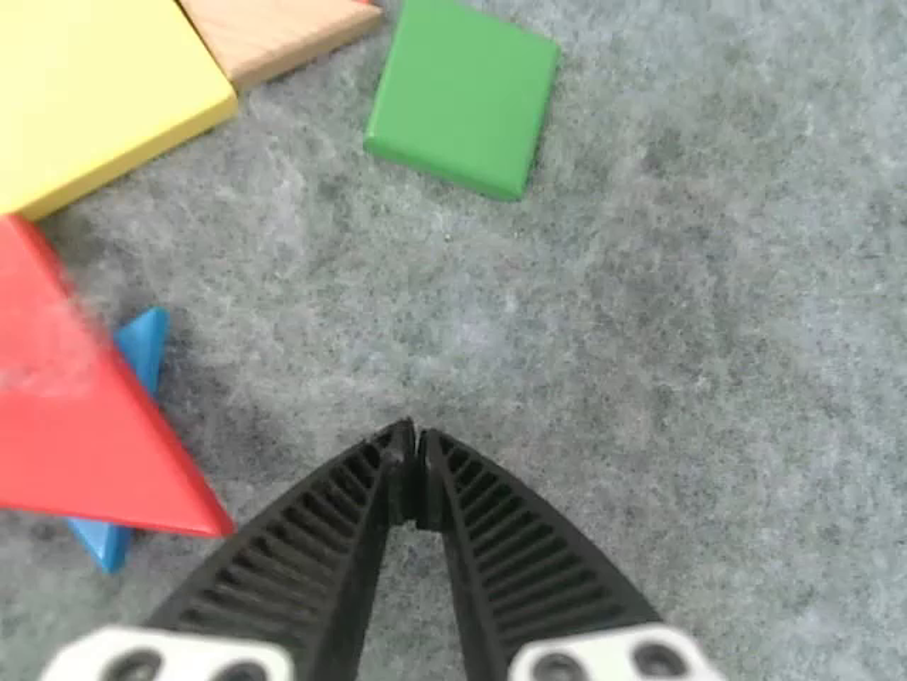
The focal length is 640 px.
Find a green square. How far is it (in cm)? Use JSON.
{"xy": [462, 94], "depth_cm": 13.2}
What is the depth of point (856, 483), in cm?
15.5
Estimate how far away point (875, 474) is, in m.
0.156
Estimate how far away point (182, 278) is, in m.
0.126
